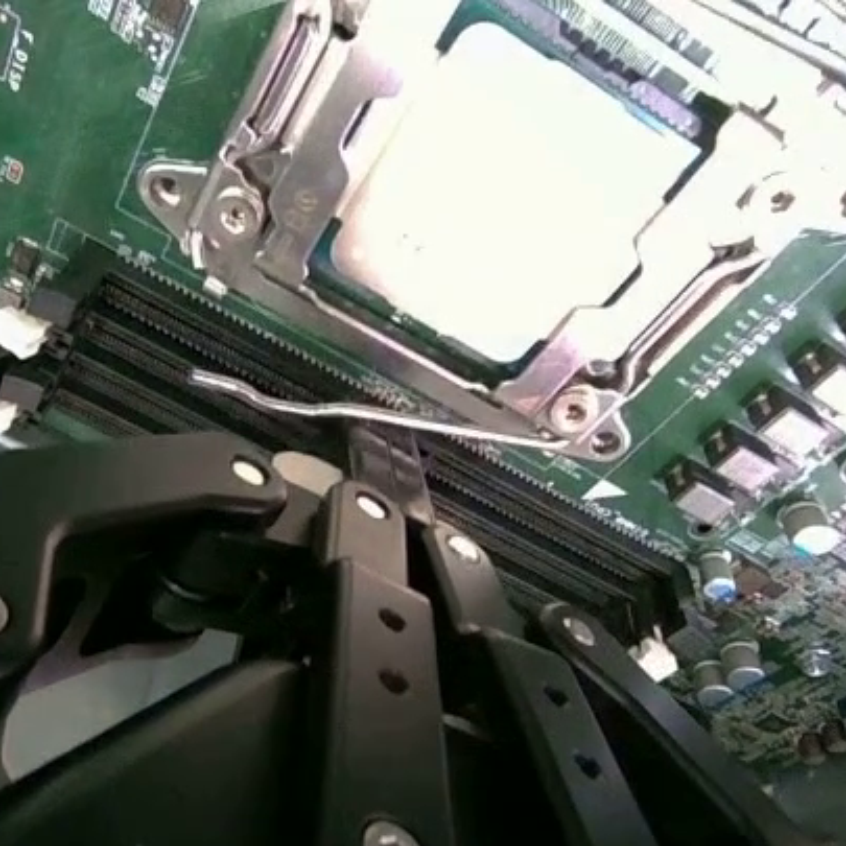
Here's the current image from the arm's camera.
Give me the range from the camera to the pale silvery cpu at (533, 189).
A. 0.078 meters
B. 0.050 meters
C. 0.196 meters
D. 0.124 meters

D

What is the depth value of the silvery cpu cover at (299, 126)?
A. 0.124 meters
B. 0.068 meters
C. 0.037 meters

A

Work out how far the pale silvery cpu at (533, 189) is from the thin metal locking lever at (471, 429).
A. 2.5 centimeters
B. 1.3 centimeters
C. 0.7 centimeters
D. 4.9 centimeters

D

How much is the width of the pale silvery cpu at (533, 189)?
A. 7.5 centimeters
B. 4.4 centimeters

B

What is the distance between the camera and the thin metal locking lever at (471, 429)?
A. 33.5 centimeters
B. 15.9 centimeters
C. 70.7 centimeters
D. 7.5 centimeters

B

